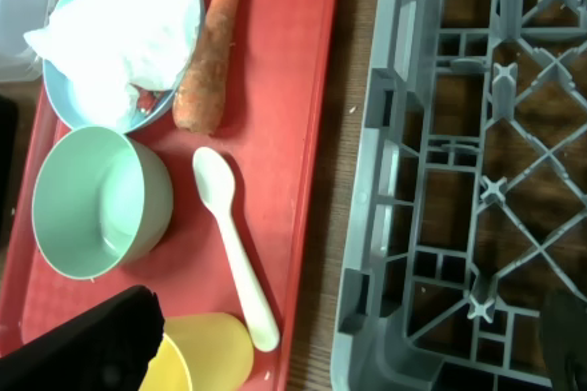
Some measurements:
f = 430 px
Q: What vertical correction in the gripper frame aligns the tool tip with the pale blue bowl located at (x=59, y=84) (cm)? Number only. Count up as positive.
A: -4.2
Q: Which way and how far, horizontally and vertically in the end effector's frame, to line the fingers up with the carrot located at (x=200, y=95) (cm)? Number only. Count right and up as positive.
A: -11.2, -2.7
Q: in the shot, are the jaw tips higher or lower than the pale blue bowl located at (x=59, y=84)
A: lower
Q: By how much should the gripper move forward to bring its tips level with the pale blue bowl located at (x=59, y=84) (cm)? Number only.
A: 32.3
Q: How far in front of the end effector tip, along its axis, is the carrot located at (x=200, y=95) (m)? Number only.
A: 0.242
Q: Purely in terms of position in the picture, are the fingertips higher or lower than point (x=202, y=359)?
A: higher
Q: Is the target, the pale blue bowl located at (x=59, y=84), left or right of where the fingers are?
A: left
